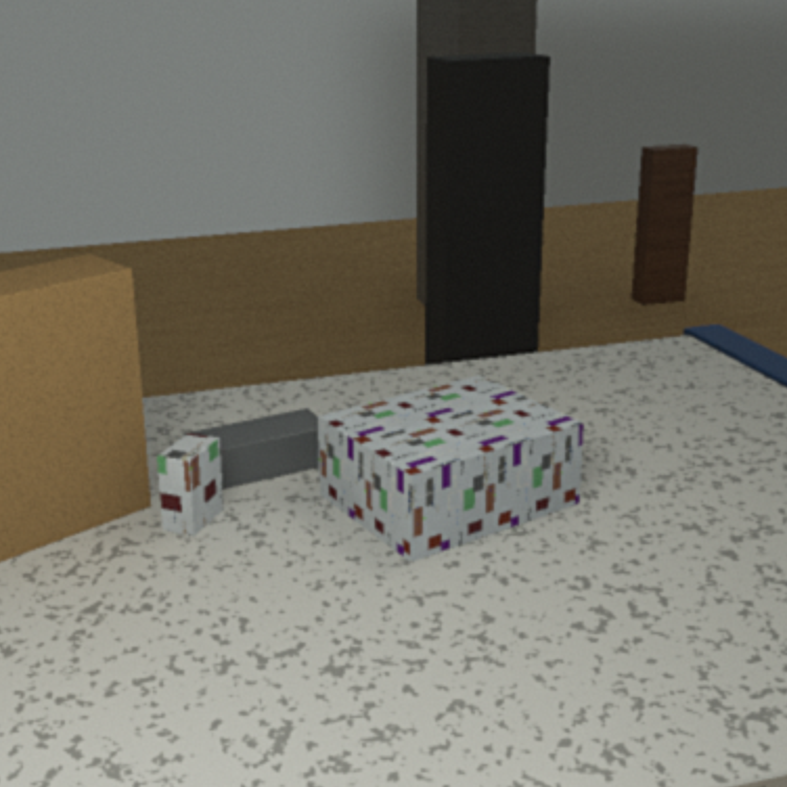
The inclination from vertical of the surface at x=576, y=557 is 90°.
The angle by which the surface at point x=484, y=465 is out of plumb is 1°.
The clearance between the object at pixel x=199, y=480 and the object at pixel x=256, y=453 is 1 inch.
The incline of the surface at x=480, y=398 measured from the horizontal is 0°.
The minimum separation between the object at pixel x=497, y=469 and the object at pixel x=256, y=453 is 2 inches.
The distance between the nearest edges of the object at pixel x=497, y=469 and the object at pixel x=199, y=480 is 4 inches.
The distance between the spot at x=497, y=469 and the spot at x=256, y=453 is 10 inches.
